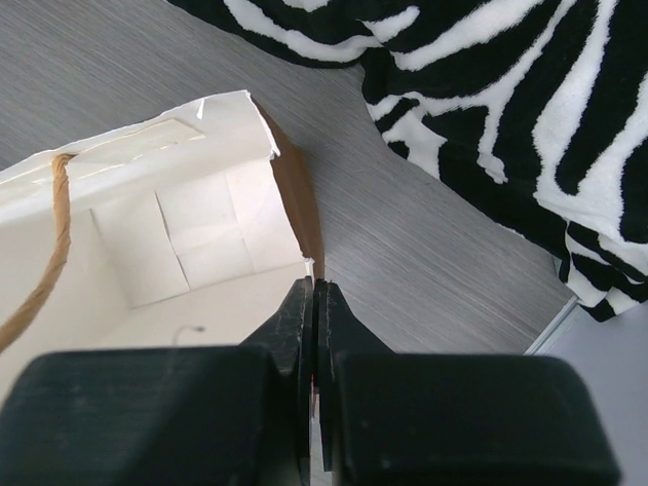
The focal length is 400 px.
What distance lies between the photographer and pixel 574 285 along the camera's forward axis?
1.317 feet

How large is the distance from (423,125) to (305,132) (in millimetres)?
108

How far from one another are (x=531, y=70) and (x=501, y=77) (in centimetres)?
1.6

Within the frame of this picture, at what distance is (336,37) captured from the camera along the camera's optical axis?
30.1 cm

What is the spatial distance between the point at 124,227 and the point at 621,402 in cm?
47.9

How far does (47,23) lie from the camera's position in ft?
1.165

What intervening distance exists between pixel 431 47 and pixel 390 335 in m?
0.282

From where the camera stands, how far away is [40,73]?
364 millimetres

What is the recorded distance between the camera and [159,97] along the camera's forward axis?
0.369 m

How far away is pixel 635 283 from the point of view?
39.3 cm

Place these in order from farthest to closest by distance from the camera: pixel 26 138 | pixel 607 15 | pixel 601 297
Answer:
pixel 601 297 > pixel 26 138 > pixel 607 15

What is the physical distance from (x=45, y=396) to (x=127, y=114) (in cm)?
39.8

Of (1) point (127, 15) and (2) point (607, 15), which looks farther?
(1) point (127, 15)

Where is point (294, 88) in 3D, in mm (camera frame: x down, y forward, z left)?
(-142, 368, 27)

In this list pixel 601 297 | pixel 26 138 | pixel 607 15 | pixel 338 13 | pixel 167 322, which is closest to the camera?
pixel 607 15

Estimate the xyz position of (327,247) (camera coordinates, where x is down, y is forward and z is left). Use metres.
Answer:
(0.004, 0.401, -0.003)

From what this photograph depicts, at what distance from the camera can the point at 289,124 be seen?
0.375 metres

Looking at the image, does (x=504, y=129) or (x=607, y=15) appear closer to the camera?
(x=607, y=15)

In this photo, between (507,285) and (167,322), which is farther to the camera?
(507,285)

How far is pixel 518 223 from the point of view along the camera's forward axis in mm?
379

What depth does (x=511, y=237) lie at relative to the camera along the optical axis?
0.400 m

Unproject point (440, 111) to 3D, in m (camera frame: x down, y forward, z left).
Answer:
(-0.094, 0.287, -0.083)

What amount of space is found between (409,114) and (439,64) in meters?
0.099
